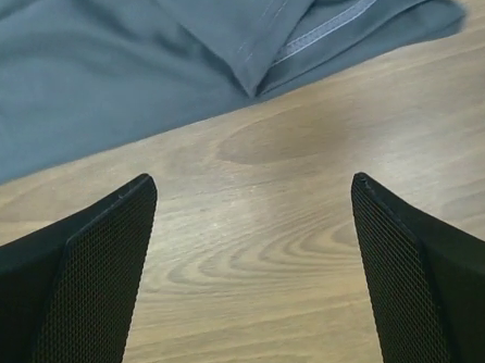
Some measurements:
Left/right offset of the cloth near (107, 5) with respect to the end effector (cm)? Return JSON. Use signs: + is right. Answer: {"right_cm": -8.6}
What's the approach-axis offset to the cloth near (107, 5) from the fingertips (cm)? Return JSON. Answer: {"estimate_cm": 13.1}
